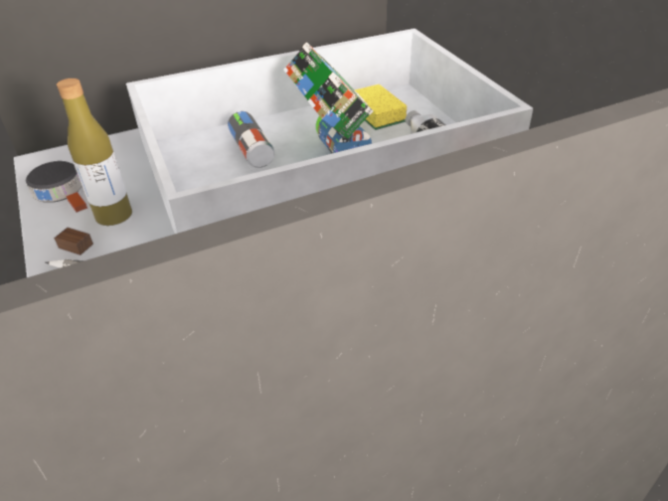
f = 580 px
- Now find how far the can at (53, 181) is from the block at (77, 202). (in centimeters)
- 5.5 centimetres
- What distance separates the surface at (169, 437) from the camera? (in centimeters)
- 37.5 centimetres
- Let me know whether the can at (53, 181) is farther from the camera than 50 centimetres.
- yes
- Compared to the block at (77, 202), how much farther from the lens is the surface at (63, 29)? (in centimeters)
- 16.9 centimetres
